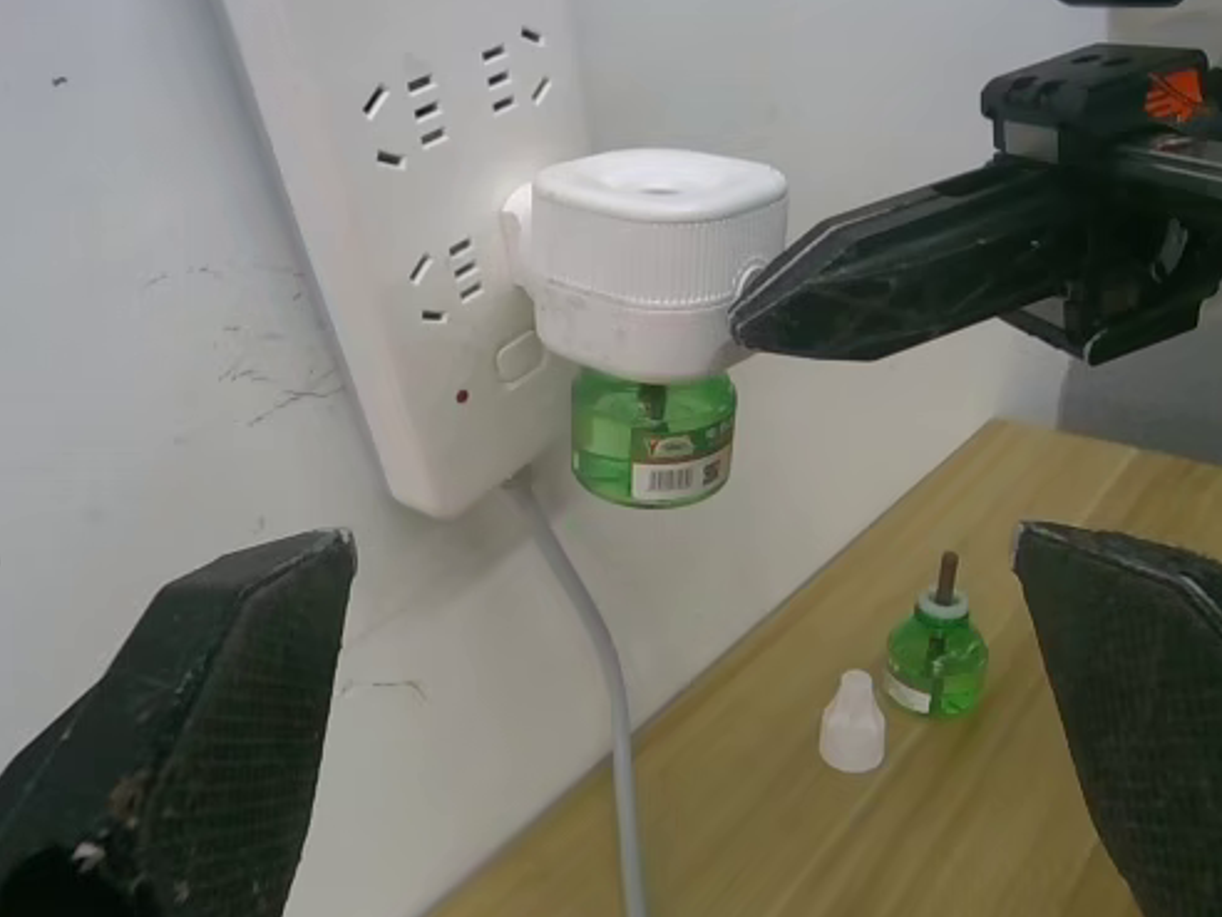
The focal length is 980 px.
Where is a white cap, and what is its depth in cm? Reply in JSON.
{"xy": [853, 724], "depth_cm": 40.7}
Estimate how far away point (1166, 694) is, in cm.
7.6
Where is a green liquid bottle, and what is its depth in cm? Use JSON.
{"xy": [651, 441], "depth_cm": 24.1}
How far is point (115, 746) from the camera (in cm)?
6.3
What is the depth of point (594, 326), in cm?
22.3
